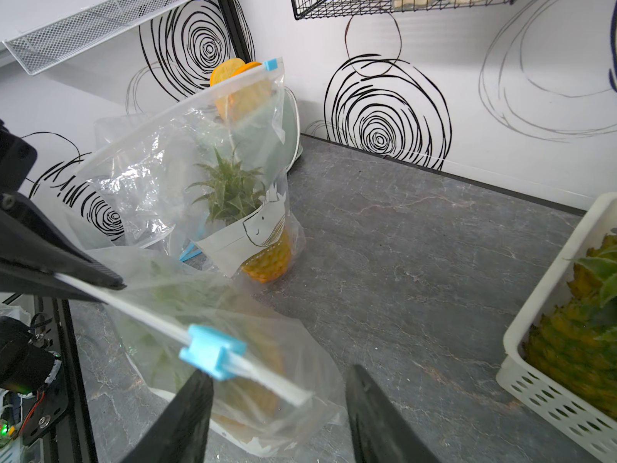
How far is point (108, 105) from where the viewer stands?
56.9 cm

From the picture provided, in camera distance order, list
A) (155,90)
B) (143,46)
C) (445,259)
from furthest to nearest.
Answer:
(155,90) > (143,46) > (445,259)

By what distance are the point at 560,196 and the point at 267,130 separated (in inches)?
19.11

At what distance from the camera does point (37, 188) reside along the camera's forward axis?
52.4 cm

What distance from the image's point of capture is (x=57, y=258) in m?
0.094

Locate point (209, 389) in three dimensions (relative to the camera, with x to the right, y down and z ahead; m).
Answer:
(-0.036, 0.053, 0.090)

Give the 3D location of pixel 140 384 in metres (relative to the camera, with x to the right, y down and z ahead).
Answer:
(-0.264, 0.224, 0.376)

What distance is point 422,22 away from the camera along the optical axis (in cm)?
44.6

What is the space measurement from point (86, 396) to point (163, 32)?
740 millimetres

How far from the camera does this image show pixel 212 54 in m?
0.701

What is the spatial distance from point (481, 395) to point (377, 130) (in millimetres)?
504

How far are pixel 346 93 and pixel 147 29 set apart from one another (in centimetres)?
49.6

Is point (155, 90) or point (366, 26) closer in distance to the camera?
point (366, 26)

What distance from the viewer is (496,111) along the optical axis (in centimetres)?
46.0

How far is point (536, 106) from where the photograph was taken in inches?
16.64

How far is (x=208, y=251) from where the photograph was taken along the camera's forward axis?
0.314 m

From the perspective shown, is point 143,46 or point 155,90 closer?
point 143,46
